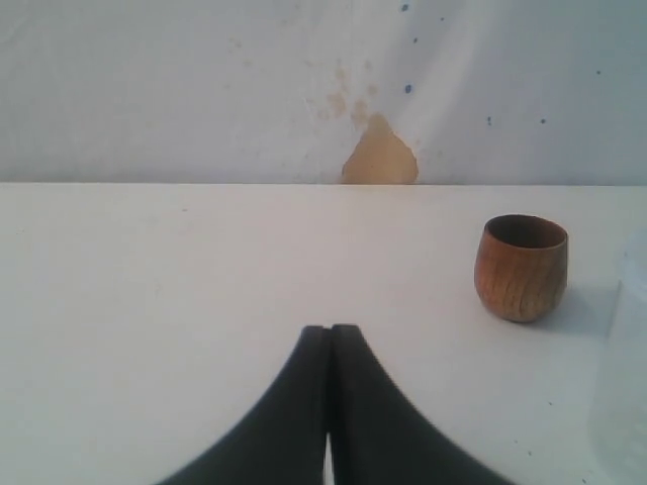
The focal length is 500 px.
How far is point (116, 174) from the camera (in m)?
0.70
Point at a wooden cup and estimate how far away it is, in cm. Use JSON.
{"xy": [522, 267], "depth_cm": 34.8}
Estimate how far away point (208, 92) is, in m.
0.63
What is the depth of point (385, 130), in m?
0.64
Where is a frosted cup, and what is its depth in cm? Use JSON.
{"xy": [621, 384], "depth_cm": 24.5}
